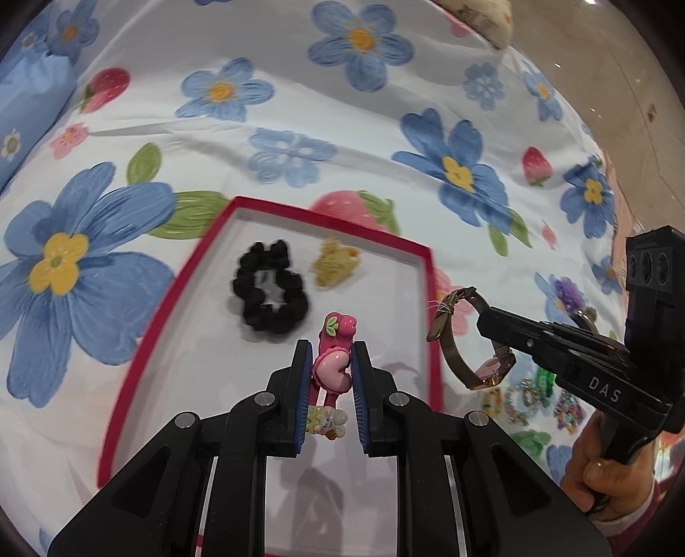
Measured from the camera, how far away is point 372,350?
0.210 m

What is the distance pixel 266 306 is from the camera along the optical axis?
19.8cm

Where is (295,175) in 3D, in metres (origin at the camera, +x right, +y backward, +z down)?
(-0.043, -0.310, -0.134)

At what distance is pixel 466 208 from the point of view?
37.7 cm

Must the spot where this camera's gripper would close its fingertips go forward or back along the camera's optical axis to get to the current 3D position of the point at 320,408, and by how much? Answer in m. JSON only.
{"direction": "back", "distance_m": 0.024}

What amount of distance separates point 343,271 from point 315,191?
12.5cm

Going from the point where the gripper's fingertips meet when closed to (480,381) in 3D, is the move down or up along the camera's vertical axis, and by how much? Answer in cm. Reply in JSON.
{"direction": "down", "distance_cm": 2.1}

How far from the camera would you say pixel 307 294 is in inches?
8.97

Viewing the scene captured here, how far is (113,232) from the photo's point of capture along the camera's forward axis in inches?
7.48

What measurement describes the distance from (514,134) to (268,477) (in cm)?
70.9

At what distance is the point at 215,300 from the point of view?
0.199 m

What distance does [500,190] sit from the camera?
45.1 cm

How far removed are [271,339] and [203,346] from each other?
53 millimetres

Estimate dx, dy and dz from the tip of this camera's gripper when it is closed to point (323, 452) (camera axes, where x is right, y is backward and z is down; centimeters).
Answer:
(-0.4, -2.3, 8.1)

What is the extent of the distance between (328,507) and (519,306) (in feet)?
1.065

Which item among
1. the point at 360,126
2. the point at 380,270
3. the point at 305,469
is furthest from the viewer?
the point at 360,126

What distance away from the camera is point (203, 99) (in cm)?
28.6

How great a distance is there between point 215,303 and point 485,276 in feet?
1.019

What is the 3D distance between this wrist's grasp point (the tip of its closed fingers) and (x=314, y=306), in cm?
9.4

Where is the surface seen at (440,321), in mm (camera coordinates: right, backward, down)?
(59, -132, 21)

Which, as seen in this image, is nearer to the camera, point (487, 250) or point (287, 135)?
point (287, 135)

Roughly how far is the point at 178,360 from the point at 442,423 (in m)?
0.173

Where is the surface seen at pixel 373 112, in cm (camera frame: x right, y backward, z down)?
(7.2, -36.8, -28.1)

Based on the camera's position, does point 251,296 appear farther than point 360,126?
No

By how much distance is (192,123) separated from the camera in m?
0.271

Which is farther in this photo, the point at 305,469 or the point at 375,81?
the point at 375,81

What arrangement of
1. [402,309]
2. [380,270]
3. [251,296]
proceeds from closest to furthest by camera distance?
[251,296] < [402,309] < [380,270]
